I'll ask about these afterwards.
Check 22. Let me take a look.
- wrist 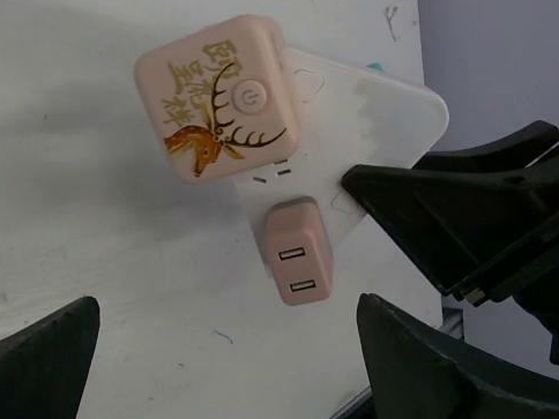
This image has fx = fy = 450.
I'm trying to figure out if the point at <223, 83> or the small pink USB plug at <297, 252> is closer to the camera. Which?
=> The point at <223, 83> is nearer.
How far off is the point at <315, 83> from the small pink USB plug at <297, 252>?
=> The distance is about 0.081 m.
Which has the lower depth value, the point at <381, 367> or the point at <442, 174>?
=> The closer one is the point at <381, 367>.
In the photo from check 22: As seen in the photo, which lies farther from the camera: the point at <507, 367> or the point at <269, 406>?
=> The point at <269, 406> lies farther out.
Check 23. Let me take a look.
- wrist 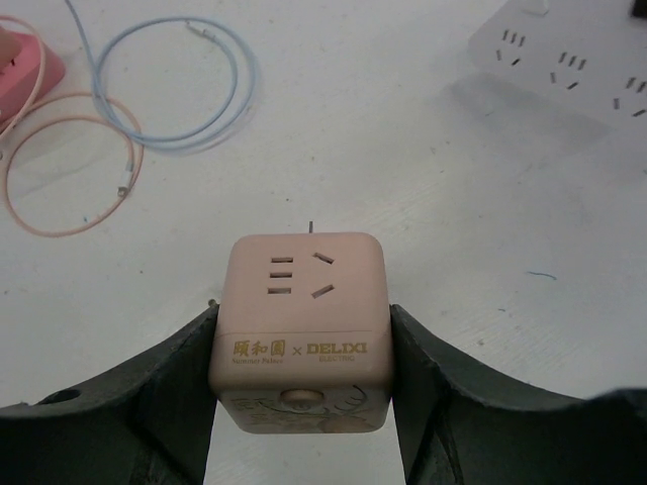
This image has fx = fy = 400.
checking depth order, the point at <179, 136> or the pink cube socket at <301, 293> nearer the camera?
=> The pink cube socket at <301, 293> is closest.
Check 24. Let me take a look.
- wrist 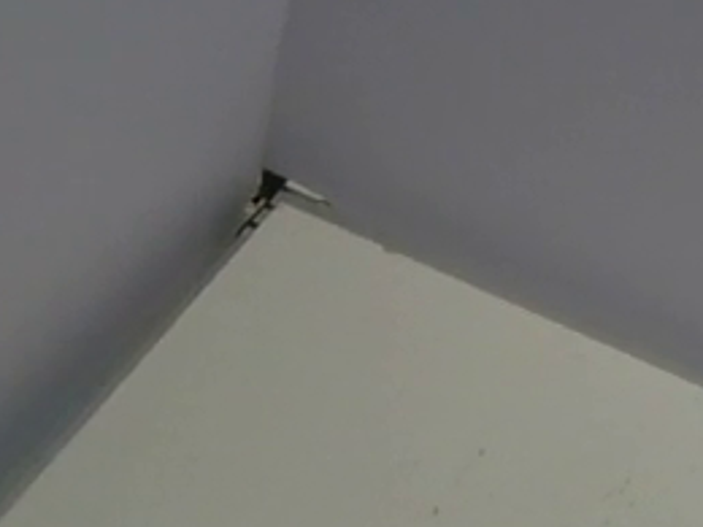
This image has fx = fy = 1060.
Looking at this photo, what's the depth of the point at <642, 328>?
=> About 0.804 m.
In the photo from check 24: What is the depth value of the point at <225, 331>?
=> Somewhere near 0.696 m.
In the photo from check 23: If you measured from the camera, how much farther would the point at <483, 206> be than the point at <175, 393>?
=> That's about 0.229 m.
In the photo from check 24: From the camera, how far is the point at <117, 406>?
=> Looks like 0.624 m.
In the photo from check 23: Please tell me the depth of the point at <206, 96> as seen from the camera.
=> The point at <206, 96> sits about 0.333 m away.
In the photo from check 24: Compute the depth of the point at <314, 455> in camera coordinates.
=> 0.627 m.
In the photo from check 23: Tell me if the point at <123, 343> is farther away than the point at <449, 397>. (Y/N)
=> Y
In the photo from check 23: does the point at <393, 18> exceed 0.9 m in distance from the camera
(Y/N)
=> N
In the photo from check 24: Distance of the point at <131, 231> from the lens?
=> It's about 0.676 m away.
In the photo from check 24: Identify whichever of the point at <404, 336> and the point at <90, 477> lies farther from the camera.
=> The point at <404, 336> sits farther back.
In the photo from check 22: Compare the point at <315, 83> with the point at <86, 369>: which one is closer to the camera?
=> That would be the point at <86, 369>.
